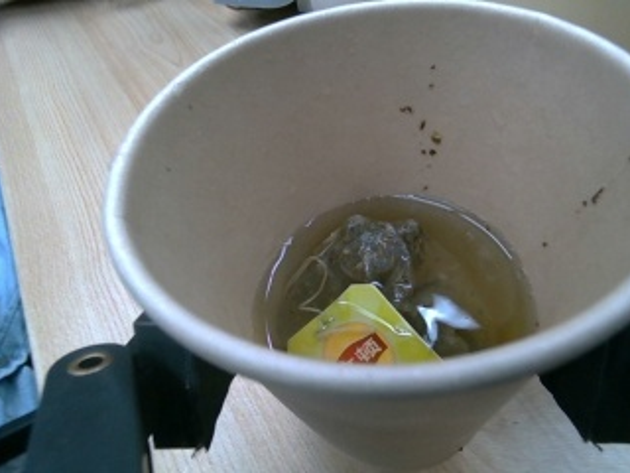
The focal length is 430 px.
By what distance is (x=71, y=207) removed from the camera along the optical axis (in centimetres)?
22.1

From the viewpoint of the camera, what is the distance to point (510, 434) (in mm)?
122

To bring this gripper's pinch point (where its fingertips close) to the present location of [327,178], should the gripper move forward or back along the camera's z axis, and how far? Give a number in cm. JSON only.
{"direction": "back", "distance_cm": 2.7}

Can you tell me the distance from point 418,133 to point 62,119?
0.276 metres

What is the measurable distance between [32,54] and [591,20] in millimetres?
407

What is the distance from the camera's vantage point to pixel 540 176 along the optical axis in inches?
2.66

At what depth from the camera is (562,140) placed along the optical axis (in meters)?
0.061

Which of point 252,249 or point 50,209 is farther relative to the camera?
point 50,209

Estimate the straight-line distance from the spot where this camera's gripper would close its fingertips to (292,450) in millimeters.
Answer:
65

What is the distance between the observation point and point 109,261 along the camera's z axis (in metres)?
0.194

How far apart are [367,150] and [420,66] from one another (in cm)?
1.9

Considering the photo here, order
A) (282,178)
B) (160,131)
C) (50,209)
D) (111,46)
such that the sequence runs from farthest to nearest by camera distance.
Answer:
(111,46) > (50,209) > (282,178) > (160,131)

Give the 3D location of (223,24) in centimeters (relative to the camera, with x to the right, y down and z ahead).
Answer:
(-7.3, -17.0, 34.6)

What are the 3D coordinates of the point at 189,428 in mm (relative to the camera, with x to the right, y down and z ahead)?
(-21, 32, 72)

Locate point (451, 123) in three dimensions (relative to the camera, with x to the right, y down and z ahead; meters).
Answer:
(0.025, -0.020, 0.076)

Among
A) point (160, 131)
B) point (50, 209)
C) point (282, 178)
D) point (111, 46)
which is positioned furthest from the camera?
point (111, 46)

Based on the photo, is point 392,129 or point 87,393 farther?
point 392,129

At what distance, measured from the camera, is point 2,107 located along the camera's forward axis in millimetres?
303

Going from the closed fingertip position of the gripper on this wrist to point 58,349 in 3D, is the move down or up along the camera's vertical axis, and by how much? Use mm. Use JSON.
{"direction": "down", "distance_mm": 36}

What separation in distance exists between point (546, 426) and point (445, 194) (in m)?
0.085

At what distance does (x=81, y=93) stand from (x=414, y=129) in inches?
11.55

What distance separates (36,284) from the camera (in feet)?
0.626

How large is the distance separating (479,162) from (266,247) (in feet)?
0.142

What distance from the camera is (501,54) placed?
6.3 centimetres

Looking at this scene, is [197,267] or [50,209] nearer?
[197,267]

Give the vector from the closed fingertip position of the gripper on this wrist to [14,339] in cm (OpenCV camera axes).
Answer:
(-15.9, 4.3, 10.1)

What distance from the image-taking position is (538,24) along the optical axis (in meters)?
0.057
